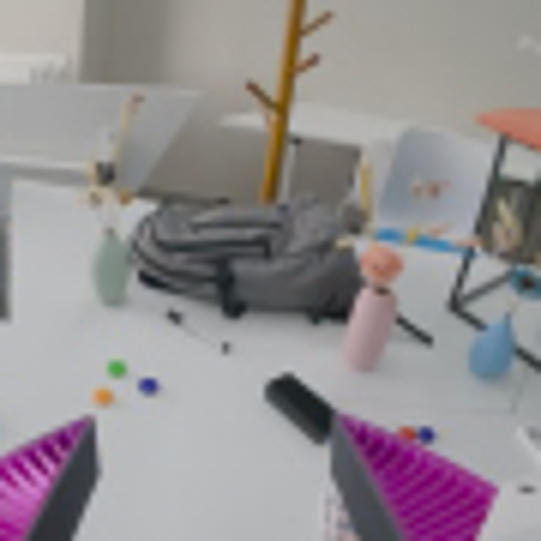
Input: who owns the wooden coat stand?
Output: Can't tell who owns it from the photo.
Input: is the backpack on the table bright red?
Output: No, the backpack is grey.
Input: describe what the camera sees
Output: A white table holds a backpack, a few vases or bottles, a black object and some small coloured balls, with a wooden coat stand and a chair behind and purple gripper fingers in front.
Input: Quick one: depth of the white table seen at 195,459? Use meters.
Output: 0.686 m.
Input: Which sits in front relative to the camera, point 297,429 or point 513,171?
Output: Point 297,429.
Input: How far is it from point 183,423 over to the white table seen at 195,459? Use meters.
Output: 0.071 m.
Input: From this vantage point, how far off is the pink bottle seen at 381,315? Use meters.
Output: 0.864 m.
